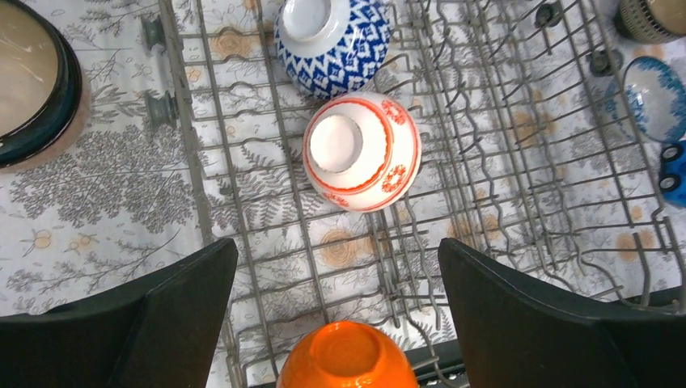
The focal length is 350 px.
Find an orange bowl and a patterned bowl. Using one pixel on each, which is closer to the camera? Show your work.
Orange bowl: pixel (346, 356), depth ≈ 25.0 cm
Patterned bowl: pixel (332, 32), depth ≈ 29.0 cm
Compare the depths: 25.0 < 29.0
Answer: orange bowl
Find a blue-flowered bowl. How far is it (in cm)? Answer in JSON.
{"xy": [654, 86], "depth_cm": 47.8}
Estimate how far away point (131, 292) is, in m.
0.09
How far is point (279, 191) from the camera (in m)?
0.35
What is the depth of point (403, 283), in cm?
36.1
